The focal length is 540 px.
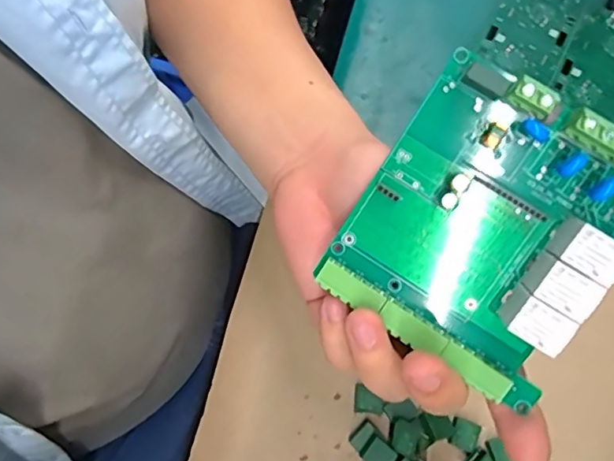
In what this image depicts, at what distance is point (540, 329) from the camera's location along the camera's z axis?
21.5cm

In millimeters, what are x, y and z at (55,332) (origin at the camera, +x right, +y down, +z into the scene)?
(-131, 53, 278)

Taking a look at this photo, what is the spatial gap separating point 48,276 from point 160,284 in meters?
0.09

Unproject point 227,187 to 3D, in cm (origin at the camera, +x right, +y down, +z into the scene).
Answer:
(-5.7, -3.2, 38.0)

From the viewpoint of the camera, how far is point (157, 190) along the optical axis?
327 millimetres

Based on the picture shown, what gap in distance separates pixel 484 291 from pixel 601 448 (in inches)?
7.62

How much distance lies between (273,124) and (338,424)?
7.38 inches

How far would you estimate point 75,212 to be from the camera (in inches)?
10.75

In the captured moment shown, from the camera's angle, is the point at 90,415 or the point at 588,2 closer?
the point at 90,415

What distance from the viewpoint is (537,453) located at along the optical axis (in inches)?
9.15

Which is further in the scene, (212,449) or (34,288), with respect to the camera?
(212,449)

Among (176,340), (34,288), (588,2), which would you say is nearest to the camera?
(34,288)

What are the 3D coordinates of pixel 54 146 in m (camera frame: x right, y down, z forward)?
(-0.120, -0.040, 0.248)

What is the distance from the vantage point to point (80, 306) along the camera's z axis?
0.29 m

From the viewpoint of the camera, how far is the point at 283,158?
284mm

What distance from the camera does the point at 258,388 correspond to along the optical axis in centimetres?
34.7

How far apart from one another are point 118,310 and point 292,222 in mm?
123

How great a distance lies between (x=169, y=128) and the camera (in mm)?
299

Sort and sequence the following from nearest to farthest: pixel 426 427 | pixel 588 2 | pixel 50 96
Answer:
pixel 50 96, pixel 426 427, pixel 588 2

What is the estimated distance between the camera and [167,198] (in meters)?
0.34

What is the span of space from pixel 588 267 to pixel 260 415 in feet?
0.70

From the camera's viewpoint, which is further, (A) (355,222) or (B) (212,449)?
(B) (212,449)

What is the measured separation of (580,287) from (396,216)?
75 mm
